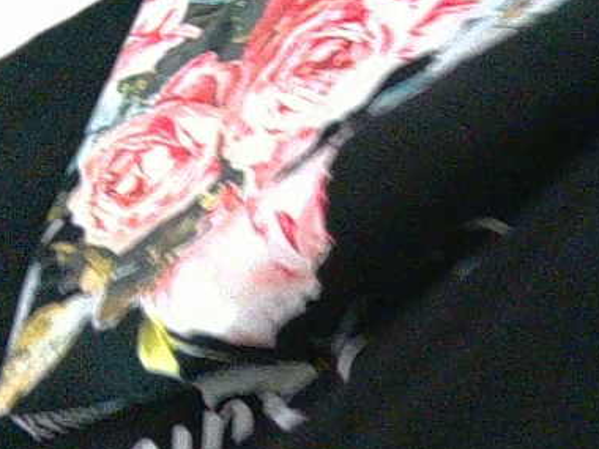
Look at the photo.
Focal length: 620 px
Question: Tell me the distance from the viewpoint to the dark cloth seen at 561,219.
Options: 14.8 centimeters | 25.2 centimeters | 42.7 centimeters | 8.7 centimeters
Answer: 8.7 centimeters

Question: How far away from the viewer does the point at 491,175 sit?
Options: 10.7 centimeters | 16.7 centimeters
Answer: 10.7 centimeters

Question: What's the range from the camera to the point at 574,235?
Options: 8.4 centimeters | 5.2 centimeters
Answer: 8.4 centimeters

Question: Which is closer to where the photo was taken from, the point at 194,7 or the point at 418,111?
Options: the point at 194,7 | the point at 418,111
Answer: the point at 418,111

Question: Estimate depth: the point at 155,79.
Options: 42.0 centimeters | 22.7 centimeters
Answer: 22.7 centimeters

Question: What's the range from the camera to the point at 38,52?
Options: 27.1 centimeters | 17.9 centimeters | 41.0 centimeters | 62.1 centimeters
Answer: 27.1 centimeters

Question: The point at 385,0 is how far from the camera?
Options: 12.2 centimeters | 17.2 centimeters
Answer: 17.2 centimeters

